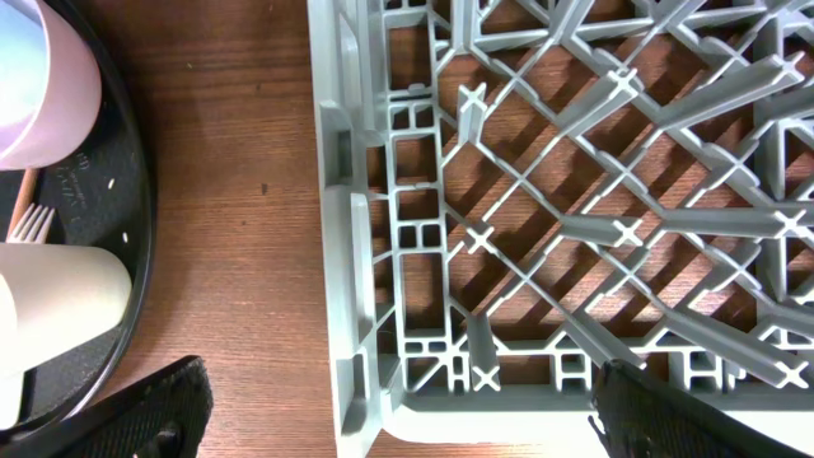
The gripper tips — how far from the rack at 369,255, in centimetres? Round it. Just the number.
Answer: 10
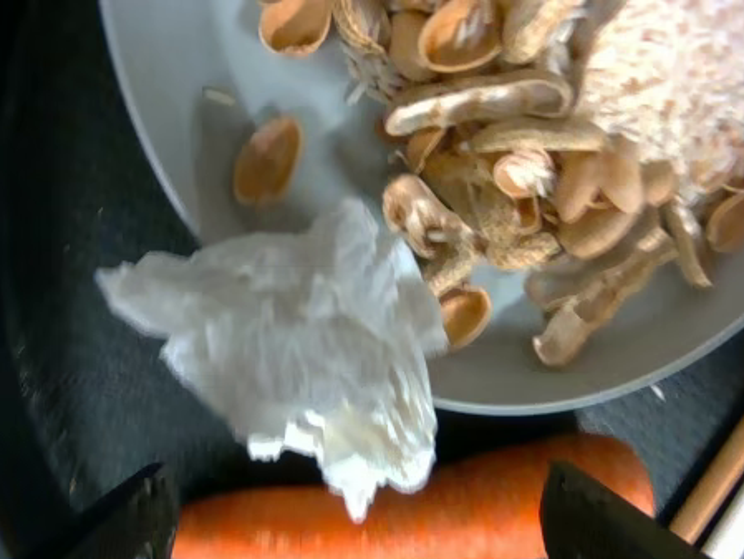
The gripper tips — how far from the carrot at 403,523, in centimetres? Round it. Just the number.
Answer: 5
